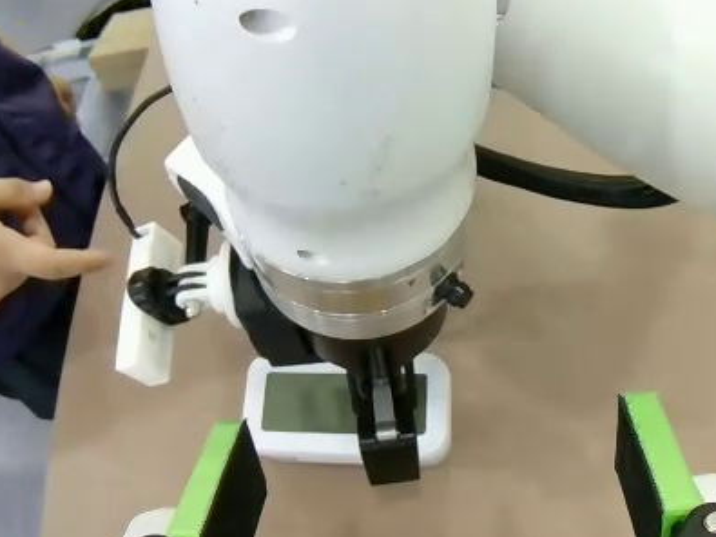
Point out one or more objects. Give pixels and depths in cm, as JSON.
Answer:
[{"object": "clock", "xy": [307, 412], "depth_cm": 42.3}]

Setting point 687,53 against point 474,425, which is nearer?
point 687,53

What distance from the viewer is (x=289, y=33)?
125 mm

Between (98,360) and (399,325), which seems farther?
(98,360)

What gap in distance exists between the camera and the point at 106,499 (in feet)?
1.542

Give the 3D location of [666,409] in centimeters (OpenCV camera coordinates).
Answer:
(21.5, 10.2, 42.2)

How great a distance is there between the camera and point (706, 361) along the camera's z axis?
0.429 meters

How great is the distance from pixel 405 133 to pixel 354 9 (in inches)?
1.48

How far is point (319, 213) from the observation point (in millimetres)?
176

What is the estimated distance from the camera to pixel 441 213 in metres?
0.196

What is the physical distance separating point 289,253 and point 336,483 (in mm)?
292

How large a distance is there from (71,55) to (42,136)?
140.9cm

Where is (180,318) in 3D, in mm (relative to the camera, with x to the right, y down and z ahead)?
(-82, 23, 294)

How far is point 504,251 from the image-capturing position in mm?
494

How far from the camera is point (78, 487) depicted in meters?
0.478

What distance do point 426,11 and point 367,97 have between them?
0.074ft

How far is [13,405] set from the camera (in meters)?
1.611

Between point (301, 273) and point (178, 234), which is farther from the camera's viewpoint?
point (178, 234)
